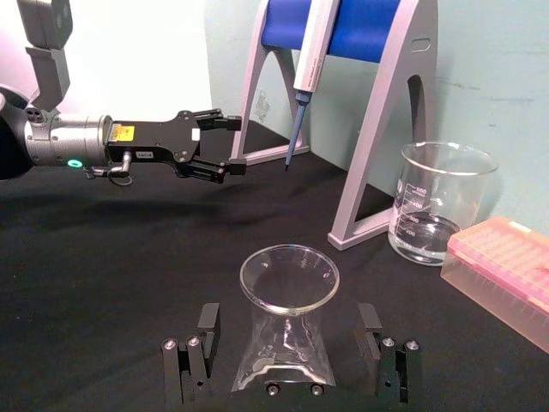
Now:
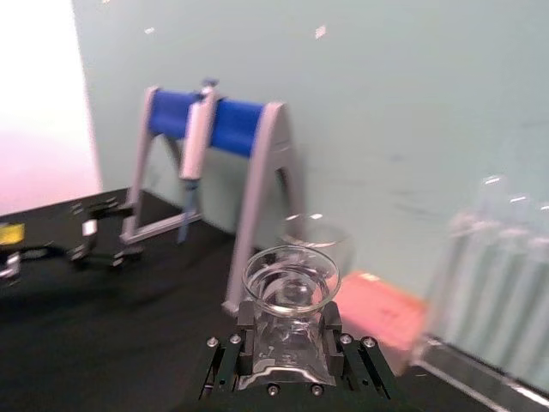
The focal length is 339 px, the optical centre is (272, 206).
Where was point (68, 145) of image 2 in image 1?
[186, 76]
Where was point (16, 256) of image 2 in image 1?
[128, 155]
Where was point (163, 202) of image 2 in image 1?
[270, 132]
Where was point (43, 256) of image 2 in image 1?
[153, 158]
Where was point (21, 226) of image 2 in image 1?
[134, 127]
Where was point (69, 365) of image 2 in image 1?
[170, 268]
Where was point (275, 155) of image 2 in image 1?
[410, 57]
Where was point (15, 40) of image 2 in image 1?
out of view
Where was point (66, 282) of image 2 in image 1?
[174, 196]
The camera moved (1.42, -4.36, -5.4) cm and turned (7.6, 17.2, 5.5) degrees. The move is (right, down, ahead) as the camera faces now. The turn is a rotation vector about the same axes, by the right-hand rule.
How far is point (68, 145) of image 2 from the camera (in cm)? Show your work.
In image 1: (186, 76)
Lens distortion: small
With the camera's turn undone = (186, 76) rotated by (-7.6, -17.2, -5.5) degrees = (60, 126)
Disparity in y = 126 - 145 = -19 px
Pixels from centre = 126 - 206 = -80 px
Depth = (focal length * move down - pixels from centre * move ahead) / disparity = (339 * (-4.36) - (-80) * (-5.4)) / (-19) = (-1478.04 - 432) / (-19) = -1910.04 / (-19) = 100.5 cm
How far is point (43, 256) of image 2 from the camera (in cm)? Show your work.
In image 1: (153, 158)
Lens distortion: small
With the camera's turn undone = (153, 158) rotated by (-7.6, -17.2, -5.5) degrees = (20, 218)
Disparity in y = 218 - 256 = -38 px
Pixels from centre = 218 - 206 = 12 px
Depth = (focal length * move down - pixels from centre * move ahead) / disparity = (339 * (-4.36) - 12 * (-5.4)) / (-38) = (-1478.04 - (-64.8)) / (-38) = -1413.24 / (-38) = 37.2 cm
